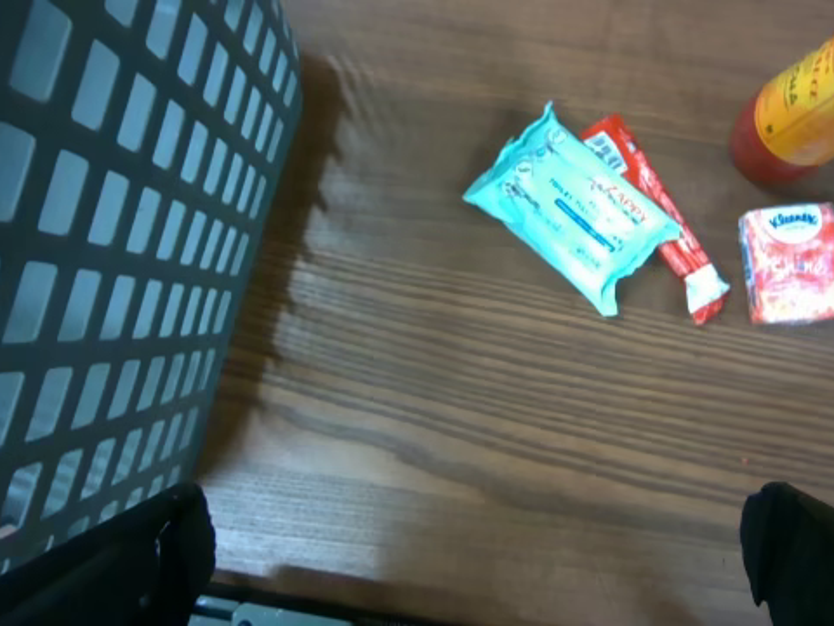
How far should I advance the hand so its fingertips are level with the red stick pack located at (607, 136)? In m, please. Number only.
0.327
The gripper should point straight at the red stick pack located at (607, 136). How far must it move in each in-plane direction? In m, please. Number only. Positive means right and up.
[+0.082, +0.012]
Compute the distance along the gripper's forward axis from the finger tips to the light-blue wipes pack located at (551, 192). In m, please. Number only.
0.286
Compute the lateral displacement of the light-blue wipes pack located at (551, 192) from the center of the fingertips. In m, please. Number only. Use signs: + is right.
+0.042
